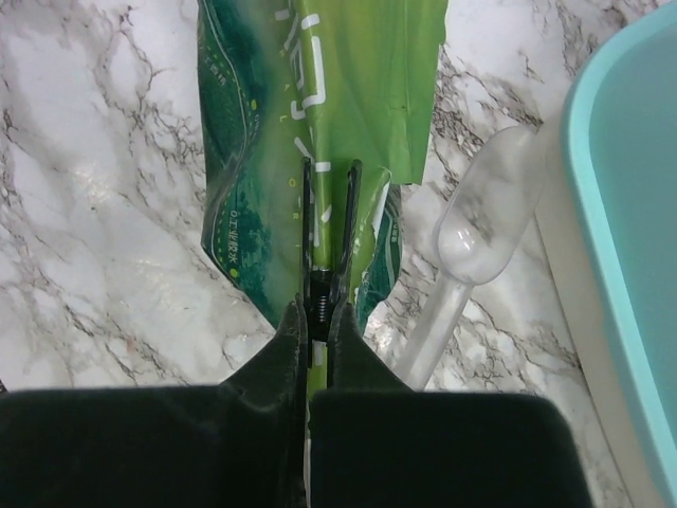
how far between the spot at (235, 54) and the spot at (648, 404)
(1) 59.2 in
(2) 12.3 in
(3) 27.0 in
(2)
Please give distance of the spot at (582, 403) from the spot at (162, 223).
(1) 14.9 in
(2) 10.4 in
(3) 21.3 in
(1)
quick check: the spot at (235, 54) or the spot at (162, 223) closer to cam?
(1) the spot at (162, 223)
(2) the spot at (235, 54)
(2)
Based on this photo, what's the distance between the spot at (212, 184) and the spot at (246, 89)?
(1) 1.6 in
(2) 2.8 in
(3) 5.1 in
(2)
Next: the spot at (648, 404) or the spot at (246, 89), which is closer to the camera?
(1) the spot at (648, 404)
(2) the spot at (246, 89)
(2)
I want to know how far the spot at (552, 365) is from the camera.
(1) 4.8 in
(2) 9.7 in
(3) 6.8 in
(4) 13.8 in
(4)
